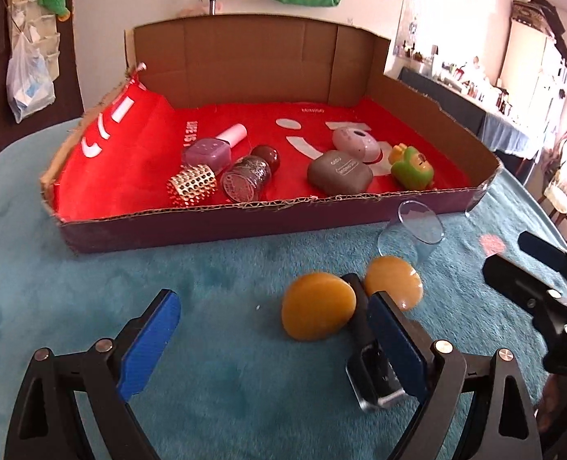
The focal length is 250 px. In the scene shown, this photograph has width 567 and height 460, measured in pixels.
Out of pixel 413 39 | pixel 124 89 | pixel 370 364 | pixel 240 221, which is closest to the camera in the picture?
pixel 370 364

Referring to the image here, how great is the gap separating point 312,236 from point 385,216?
0.186ft

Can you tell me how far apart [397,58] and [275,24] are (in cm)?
139.1

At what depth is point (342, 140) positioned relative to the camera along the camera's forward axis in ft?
0.761

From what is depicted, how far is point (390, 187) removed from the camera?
21.7 centimetres

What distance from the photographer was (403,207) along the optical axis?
0.496 feet

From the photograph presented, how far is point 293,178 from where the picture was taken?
206 mm

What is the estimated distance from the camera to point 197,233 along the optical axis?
0.140 m

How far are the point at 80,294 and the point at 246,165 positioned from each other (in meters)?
0.141

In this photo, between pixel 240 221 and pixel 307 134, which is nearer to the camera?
pixel 240 221

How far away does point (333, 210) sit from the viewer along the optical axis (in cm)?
14.6

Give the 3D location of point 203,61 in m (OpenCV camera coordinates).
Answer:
(-0.103, -0.223, 0.264)

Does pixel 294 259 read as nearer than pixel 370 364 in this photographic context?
No

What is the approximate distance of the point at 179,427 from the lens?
79 millimetres

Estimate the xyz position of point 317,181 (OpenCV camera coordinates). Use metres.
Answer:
(0.027, -0.038, 0.194)

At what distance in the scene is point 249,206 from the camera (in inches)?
4.91

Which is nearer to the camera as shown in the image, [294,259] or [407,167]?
[294,259]

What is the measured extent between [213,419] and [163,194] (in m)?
0.156

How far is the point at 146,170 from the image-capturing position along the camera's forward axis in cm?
18.8

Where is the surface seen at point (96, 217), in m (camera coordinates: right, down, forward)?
(-0.122, -0.007, 0.132)

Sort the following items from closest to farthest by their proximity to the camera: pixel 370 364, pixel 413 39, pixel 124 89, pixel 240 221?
pixel 370 364 < pixel 240 221 < pixel 124 89 < pixel 413 39

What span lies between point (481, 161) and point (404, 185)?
0.092 meters

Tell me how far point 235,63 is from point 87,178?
0.247m
